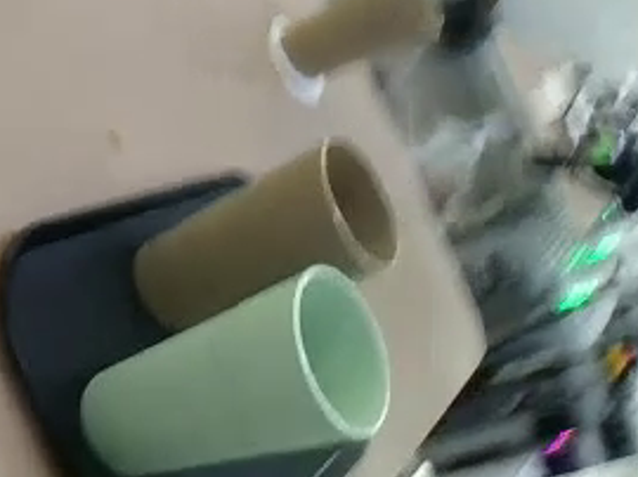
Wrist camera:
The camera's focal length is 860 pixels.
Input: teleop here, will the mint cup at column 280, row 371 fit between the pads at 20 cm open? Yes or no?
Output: yes
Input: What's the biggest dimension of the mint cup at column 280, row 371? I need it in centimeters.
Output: 16.9 cm
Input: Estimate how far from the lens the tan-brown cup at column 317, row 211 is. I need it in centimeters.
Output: 46.1 cm
